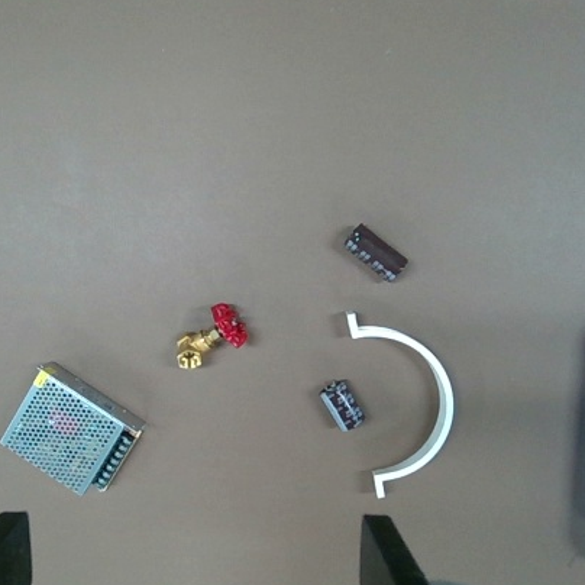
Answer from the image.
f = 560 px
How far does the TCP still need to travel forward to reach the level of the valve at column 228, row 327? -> 40.3 centimeters
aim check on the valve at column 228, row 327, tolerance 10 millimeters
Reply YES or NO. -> NO
